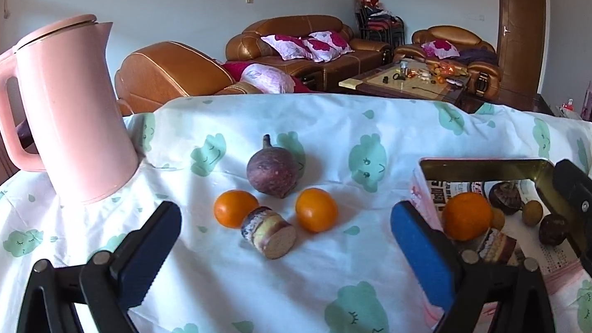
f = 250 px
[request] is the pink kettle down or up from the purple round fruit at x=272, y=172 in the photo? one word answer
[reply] up
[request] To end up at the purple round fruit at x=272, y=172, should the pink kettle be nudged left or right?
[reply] right
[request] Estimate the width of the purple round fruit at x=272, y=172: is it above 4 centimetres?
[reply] yep
